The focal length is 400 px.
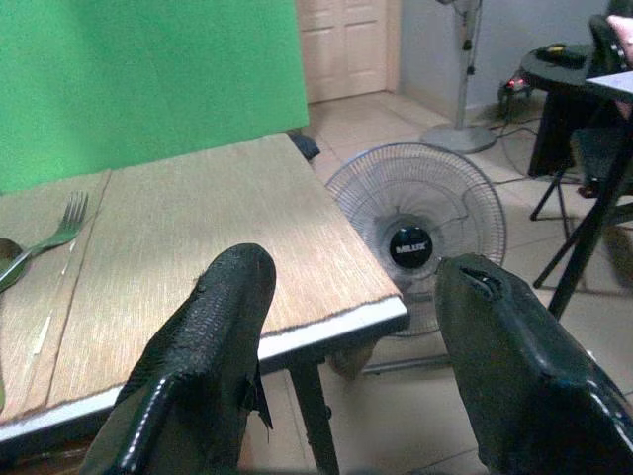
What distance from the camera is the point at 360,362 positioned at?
98.2cm

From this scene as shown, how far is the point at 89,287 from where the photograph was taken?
1.073 ft

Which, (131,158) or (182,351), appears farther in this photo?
(131,158)

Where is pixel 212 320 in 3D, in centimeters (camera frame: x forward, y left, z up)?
(6.6, 1.8, -1.4)

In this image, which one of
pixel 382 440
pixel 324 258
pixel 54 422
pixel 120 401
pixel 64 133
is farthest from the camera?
pixel 382 440

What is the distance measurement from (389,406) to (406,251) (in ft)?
1.186

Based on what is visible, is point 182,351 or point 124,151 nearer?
point 182,351

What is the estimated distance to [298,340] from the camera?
0.267m

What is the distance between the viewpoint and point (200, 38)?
46.3 cm

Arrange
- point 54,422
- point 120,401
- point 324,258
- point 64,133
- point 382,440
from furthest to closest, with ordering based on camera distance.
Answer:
point 382,440
point 64,133
point 324,258
point 54,422
point 120,401

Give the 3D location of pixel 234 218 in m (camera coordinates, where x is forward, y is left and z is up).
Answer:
(0.393, 0.082, 0.018)

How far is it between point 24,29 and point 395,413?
3.022 ft

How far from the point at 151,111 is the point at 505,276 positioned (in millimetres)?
501

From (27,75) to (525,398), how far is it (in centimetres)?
54.8

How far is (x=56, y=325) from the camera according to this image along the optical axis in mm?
295

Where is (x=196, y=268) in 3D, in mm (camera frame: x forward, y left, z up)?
(334, 102, -26)

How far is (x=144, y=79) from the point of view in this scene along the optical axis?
46.8 cm

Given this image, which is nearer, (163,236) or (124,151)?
(163,236)

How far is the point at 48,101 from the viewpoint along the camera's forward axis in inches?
17.79

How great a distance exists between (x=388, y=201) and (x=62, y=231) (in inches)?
26.27

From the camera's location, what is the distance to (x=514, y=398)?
0.207ft

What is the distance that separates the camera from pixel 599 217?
2.303ft

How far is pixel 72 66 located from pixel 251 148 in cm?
21.3
